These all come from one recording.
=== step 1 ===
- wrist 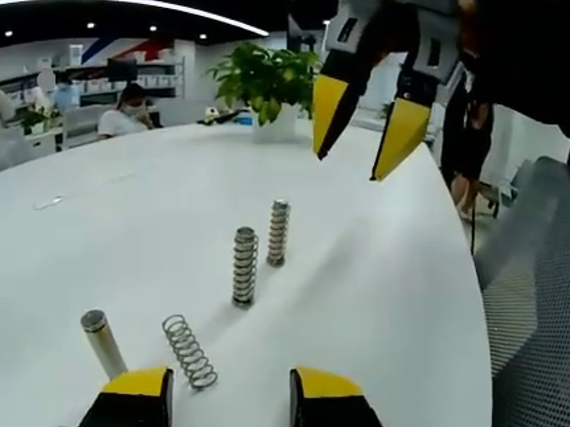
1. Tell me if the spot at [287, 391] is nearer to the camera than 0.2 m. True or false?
True
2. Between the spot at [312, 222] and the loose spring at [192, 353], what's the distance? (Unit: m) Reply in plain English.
roughly 0.220 m
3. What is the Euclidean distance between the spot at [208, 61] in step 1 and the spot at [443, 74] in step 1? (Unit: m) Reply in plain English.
About 7.052 m.
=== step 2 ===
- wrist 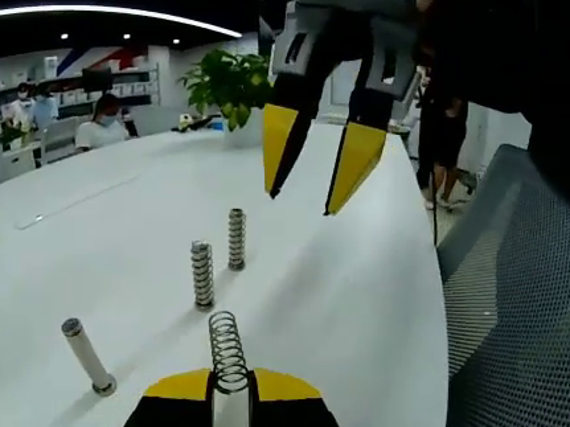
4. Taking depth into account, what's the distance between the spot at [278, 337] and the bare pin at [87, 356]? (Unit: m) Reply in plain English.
Around 0.128 m, point to point.
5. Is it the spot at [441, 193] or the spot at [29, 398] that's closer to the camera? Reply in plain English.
That would be the spot at [29, 398].
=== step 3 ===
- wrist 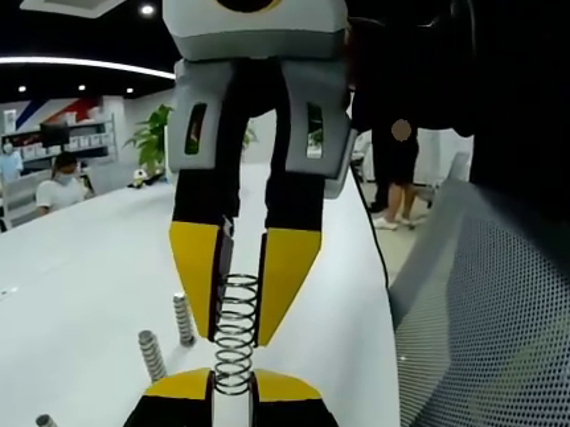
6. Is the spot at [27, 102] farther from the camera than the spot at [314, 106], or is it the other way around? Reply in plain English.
The spot at [27, 102] is the farther one.
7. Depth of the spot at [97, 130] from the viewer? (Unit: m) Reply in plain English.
The depth is 5.045 m.
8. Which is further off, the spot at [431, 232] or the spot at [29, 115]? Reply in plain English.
The spot at [29, 115], it's more distant.
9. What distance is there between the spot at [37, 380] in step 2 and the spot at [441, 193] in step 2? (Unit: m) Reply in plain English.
Roughly 3.581 m in a straight line.
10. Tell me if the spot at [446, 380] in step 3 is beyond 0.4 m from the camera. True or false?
False
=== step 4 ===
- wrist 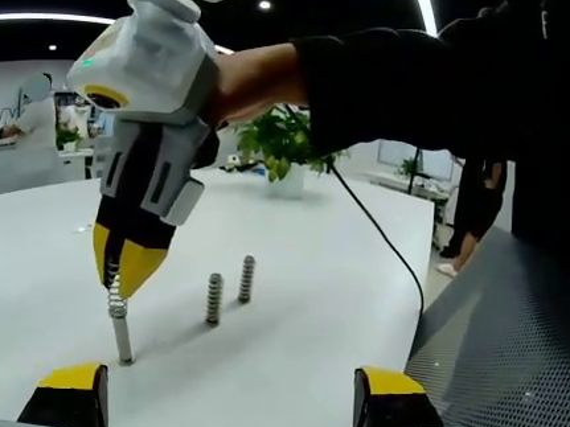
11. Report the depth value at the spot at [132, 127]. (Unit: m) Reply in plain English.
About 0.172 m.
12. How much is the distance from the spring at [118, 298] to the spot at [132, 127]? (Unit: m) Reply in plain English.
My estimate is 0.126 m.
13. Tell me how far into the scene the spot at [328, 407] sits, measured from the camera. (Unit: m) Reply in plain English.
Maybe 0.189 m.
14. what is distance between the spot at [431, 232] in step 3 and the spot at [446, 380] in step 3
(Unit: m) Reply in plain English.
My estimate is 0.182 m.
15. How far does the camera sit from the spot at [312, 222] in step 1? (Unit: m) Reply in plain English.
Its depth is about 0.332 m.
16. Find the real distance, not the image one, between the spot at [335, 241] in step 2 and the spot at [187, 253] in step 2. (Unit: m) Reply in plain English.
I'd say 0.169 m.
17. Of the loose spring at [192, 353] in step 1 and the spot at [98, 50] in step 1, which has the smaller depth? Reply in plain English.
Looks like the loose spring at [192, 353] in step 1.
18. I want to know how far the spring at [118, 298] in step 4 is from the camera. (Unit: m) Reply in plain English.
Somewhere near 0.171 m.
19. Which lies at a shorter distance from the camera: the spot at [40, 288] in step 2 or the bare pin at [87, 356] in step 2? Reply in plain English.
The bare pin at [87, 356] in step 2 is nearer.
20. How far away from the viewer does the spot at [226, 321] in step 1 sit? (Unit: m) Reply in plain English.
Somewhere near 0.174 m.
